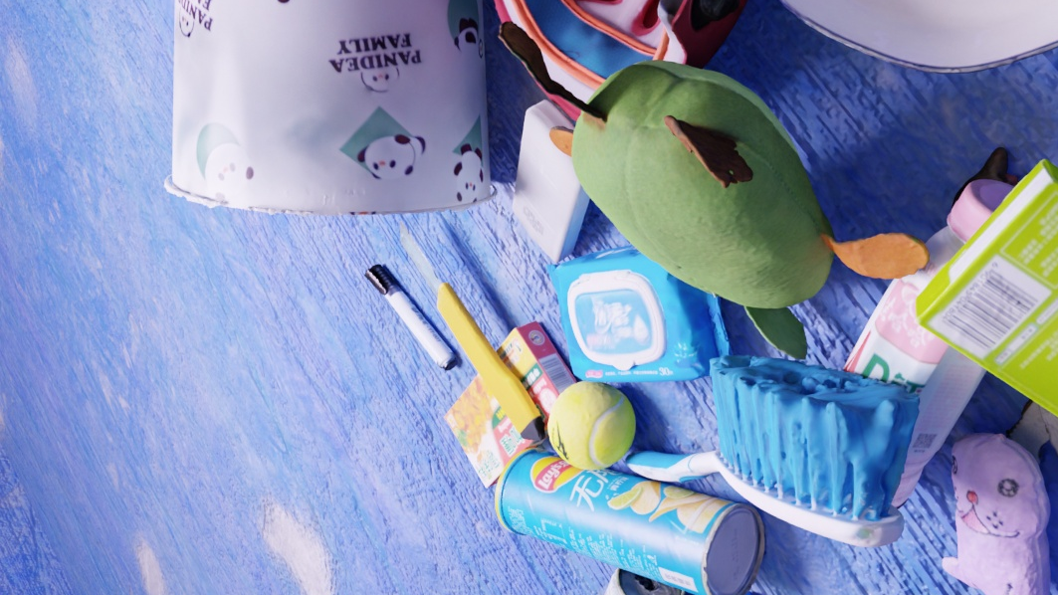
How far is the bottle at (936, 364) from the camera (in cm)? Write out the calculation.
Edges: (1002, 181), (897, 507)
Real span ≈ 17.8 cm
Apparent span = √((1002 - 897)² + (507 - 181)²) = 342 px
Focal length ≈ 910 px
Depth = focal length × real span / apparent span = 910 × 17.8 / 342 = 47.4 cm
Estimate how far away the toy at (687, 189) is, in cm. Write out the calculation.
Edges: (505, 23), (812, 297)
Real span ≈ 20.9 cm
Apparent span = √((812 - 505)² + (297 - 23)²) = 411 px
Depth = focal length × real span / apparent span = 910 × 20.9 / 411 = 46.3 cm
